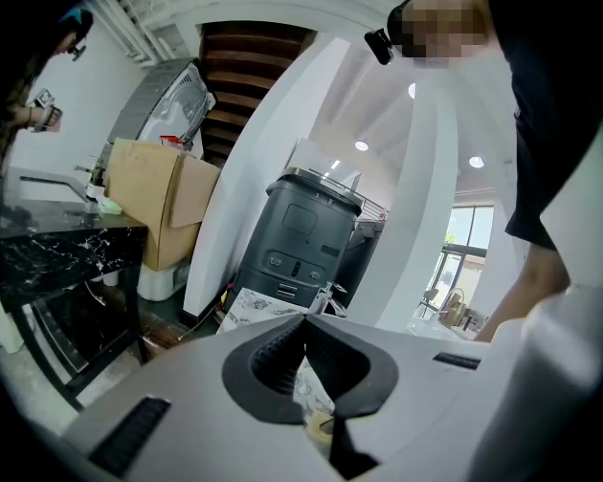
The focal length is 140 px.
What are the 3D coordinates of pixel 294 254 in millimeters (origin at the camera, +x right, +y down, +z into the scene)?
(-37, 72, 743)

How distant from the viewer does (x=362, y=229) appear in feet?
3.603

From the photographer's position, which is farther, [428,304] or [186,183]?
[428,304]

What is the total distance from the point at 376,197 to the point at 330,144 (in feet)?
8.870

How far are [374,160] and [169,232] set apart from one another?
6.310 metres

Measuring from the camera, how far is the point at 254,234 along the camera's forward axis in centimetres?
78.5

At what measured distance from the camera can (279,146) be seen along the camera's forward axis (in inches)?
39.08

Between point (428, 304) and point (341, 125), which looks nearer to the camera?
point (428, 304)

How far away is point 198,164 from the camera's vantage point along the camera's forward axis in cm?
42.6

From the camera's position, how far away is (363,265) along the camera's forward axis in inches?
39.32

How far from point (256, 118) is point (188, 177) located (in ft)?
1.484

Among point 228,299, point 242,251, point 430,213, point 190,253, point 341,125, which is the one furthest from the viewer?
point 341,125

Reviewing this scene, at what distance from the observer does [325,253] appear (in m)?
0.781

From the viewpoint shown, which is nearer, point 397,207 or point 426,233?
point 426,233

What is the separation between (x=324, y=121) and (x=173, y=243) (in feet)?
18.908

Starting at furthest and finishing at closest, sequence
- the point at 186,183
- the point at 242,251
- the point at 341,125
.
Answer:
the point at 341,125 > the point at 242,251 > the point at 186,183

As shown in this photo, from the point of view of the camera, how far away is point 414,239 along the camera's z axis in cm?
49.5

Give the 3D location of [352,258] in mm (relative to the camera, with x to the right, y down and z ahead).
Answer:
(401, 139, 1094)

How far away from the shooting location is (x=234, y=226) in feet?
2.679

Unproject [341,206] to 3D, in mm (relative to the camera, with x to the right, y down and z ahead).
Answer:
(217, -193, 769)

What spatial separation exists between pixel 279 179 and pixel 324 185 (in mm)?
256

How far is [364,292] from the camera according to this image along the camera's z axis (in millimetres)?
682

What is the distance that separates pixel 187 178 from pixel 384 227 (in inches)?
35.74
